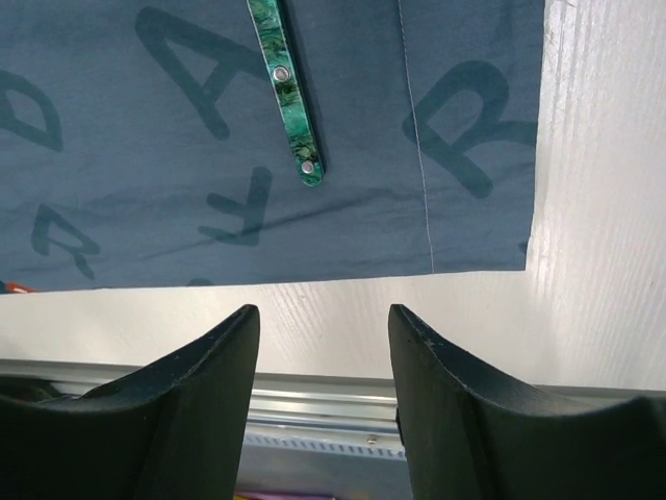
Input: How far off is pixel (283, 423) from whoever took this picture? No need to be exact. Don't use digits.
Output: Forty-three centimetres
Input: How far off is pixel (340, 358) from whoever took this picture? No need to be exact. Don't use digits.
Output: Thirty-three centimetres
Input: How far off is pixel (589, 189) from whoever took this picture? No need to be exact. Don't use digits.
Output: Nineteen centimetres
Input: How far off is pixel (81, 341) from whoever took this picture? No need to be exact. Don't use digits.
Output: Thirty-nine centimetres
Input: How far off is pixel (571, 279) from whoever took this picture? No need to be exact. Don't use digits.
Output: Twenty-three centimetres
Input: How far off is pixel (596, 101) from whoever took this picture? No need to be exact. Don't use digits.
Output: Sixteen centimetres
